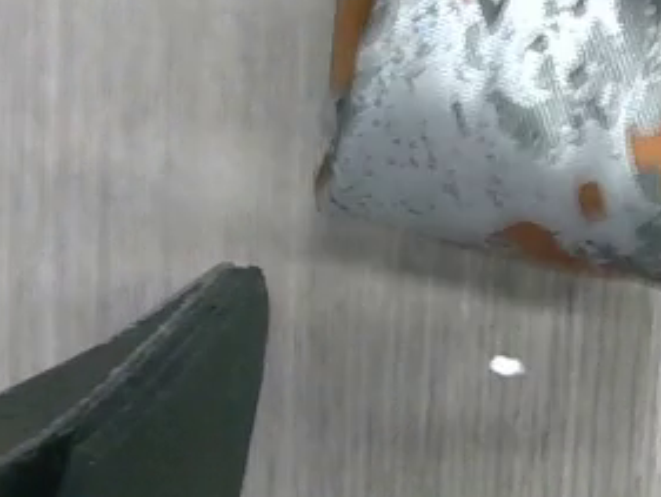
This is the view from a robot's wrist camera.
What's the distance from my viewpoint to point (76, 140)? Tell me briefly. About 166mm.
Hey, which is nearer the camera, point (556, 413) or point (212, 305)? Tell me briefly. Should be point (212, 305).
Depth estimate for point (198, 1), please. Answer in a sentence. It's 160mm away.
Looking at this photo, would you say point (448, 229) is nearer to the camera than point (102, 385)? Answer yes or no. No
